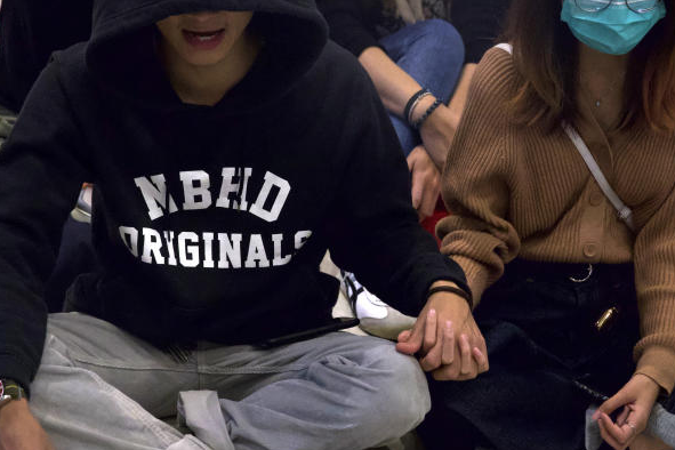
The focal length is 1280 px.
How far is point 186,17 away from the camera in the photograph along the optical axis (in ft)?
5.66

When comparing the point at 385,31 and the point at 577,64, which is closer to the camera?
the point at 577,64

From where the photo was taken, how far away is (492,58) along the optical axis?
203cm

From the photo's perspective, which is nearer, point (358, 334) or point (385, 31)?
point (358, 334)

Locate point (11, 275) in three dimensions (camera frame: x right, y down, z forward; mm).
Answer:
(-437, 68, 1754)

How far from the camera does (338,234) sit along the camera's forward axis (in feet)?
6.45

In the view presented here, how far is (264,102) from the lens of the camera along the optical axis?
182 centimetres

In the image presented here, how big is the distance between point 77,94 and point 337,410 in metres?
0.58

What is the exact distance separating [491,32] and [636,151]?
823 millimetres

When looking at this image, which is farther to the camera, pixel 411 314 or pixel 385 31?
pixel 385 31

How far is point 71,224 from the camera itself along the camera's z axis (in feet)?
8.06

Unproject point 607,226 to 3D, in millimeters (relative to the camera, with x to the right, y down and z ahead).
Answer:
(431, 3, 2028)

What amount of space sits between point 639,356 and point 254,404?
60 cm

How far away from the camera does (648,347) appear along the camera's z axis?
6.41ft

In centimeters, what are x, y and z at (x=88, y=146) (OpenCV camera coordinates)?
(-35, -11, 185)

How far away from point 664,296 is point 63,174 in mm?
923

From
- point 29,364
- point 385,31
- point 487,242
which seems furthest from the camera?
point 385,31

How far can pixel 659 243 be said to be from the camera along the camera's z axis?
78.3 inches

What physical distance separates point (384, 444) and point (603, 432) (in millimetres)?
343

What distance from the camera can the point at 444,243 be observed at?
206 centimetres

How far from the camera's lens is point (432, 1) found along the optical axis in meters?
2.76

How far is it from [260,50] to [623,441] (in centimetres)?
79

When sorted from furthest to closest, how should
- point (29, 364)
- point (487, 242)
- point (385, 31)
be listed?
point (385, 31) > point (487, 242) > point (29, 364)
